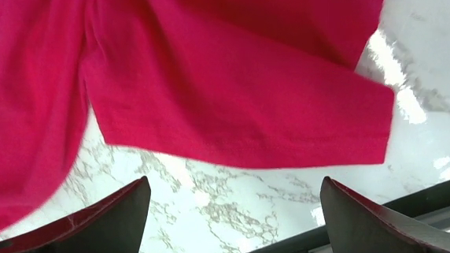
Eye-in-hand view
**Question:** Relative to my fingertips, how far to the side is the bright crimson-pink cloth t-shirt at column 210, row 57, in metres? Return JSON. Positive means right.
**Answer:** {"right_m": -0.014}

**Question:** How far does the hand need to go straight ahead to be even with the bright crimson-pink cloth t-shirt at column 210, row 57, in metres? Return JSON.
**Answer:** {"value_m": 0.077}

